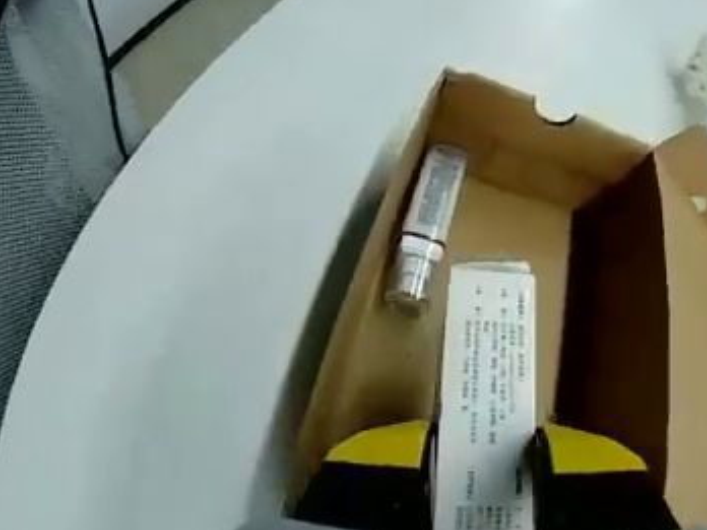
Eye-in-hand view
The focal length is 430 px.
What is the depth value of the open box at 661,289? 18.2cm
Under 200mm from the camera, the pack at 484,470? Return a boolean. True
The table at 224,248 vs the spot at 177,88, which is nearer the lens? The table at 224,248
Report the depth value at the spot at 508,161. 28.2cm
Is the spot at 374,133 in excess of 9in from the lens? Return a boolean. True
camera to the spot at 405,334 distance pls 25.5cm
